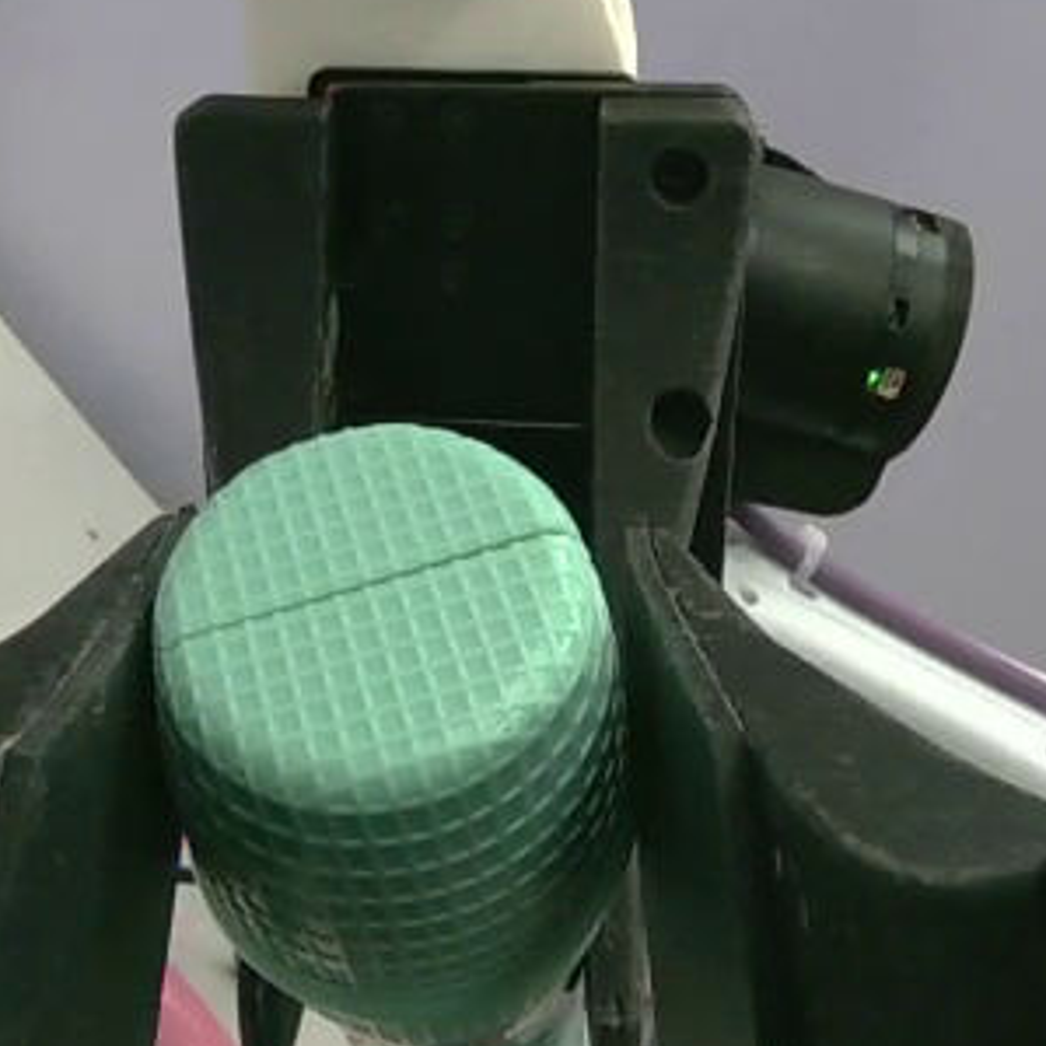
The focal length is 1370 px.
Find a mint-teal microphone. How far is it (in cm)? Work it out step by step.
Position in the image: (386, 645)
Edge pixels: (187, 831), (623, 808)
Span in pixels = sqrt((623 - 187)^2 + (831 - 808)^2) = 437 px
Physical span: about 3.5 cm
Distance from the camera = focal length * physical span / span in pixels = 1370 * 3.5 / 437 = 11.0 cm
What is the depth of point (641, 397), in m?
0.179
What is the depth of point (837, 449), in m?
0.298
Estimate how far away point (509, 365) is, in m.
0.199
